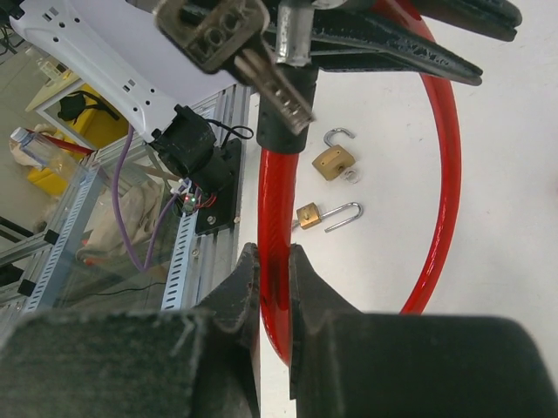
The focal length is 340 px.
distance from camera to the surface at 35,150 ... 0.794 meters
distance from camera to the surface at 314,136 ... 0.539 meters
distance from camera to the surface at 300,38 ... 0.095 meters
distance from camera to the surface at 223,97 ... 0.770 meters
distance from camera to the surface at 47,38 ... 0.383 meters
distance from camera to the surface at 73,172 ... 0.867 meters
